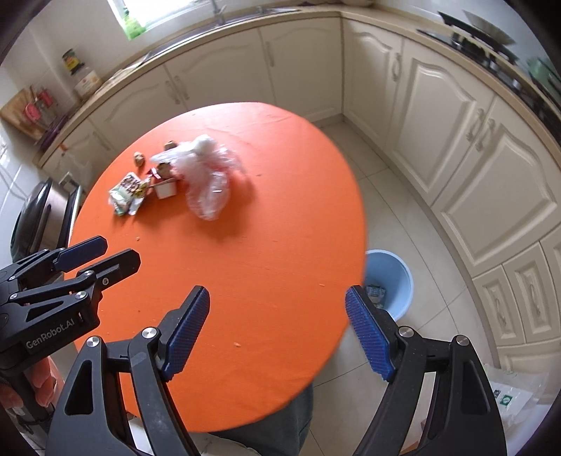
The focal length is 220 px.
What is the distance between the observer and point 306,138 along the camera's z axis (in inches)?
11.62

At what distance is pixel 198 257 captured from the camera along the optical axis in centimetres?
24.3

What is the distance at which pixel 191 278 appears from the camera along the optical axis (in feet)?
0.765

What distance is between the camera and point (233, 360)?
18.6cm

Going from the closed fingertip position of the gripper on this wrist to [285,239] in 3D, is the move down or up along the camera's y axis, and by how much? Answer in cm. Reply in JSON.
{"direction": "up", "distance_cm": 2.7}

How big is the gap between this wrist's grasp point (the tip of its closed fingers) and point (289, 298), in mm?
83

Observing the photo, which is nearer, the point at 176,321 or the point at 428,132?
the point at 176,321

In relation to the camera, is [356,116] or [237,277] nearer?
[237,277]

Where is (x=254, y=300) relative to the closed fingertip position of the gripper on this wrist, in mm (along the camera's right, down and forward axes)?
(-23, 34, 82)

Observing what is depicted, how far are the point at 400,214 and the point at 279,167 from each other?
0.933 m

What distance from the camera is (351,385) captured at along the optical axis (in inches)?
27.05

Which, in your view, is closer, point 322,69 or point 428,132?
point 428,132

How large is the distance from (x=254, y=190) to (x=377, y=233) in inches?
33.62

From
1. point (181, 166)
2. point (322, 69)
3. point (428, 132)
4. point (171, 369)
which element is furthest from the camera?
point (322, 69)

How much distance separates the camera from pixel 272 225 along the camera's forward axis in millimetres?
244

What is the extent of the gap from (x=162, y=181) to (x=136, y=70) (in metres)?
0.821

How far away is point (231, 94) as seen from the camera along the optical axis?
3.004ft

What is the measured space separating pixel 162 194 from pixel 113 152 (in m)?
1.007

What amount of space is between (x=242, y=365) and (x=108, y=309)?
223mm

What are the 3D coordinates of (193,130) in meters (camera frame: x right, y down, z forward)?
(-0.160, -0.195, 0.365)

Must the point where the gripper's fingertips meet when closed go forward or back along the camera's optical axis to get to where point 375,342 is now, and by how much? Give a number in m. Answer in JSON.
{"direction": "back", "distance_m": 0.056}

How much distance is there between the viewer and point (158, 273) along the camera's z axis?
0.244 meters

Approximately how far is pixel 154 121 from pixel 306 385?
117.3cm

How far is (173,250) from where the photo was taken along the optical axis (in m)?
0.254

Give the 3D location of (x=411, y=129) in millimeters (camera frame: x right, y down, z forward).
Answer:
(605, -453, 742)

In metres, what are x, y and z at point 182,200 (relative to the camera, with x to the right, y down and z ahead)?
(-0.135, -0.044, 0.288)

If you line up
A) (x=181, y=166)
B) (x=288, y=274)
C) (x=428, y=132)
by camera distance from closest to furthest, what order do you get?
(x=288, y=274)
(x=181, y=166)
(x=428, y=132)
